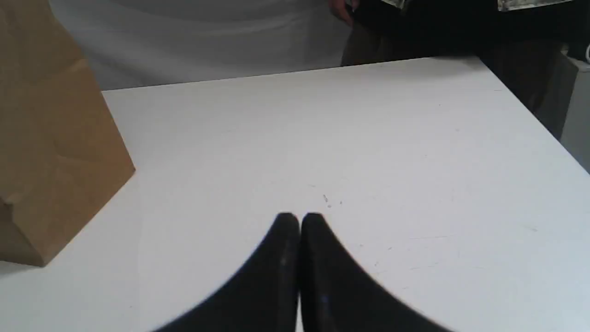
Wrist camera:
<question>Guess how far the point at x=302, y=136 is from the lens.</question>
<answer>0.518 meters or so.</answer>
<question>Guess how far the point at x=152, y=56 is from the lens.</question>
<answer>1.328 meters or so.</answer>
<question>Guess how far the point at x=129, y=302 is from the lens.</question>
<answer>0.334 meters or so.</answer>
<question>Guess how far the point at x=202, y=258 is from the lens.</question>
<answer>0.364 meters or so.</answer>
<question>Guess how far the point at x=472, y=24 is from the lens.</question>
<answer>0.649 meters or so.</answer>
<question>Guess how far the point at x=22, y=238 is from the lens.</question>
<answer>0.355 meters or so.</answer>
